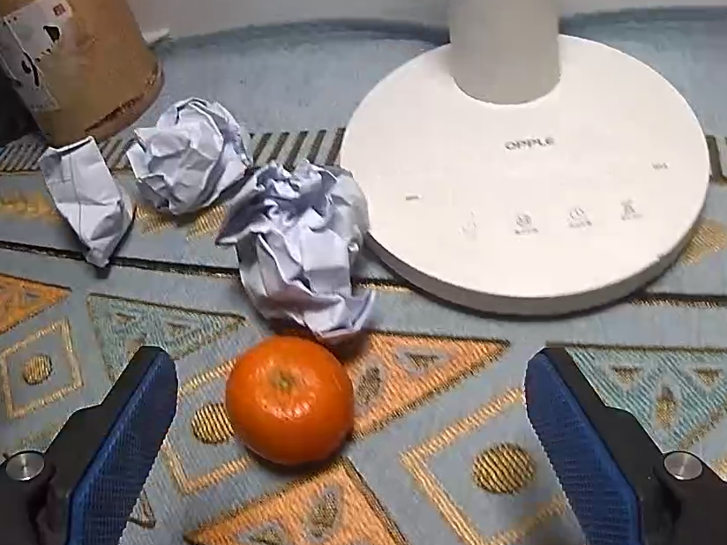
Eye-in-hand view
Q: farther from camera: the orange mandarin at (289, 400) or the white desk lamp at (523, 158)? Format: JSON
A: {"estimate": "white desk lamp"}
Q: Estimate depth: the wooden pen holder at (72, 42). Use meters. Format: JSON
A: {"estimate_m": 0.28}
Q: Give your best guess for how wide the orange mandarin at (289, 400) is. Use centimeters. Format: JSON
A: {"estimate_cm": 4}
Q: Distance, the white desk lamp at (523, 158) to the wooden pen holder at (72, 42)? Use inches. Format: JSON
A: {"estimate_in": 10}
